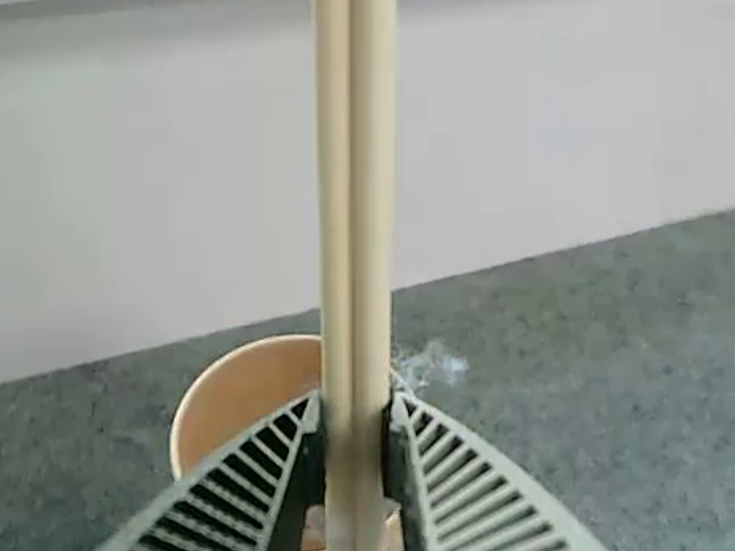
closest between the paper cup at (243, 397) and pixel (300, 413): pixel (300, 413)
depth to the chopsticks at (354, 157): 109 mm
distance camera to pixel (513, 446): 411 mm
pixel (419, 56) camera range: 423 mm
dist the chopsticks at (354, 157) to the paper cup at (243, 397): 139 mm
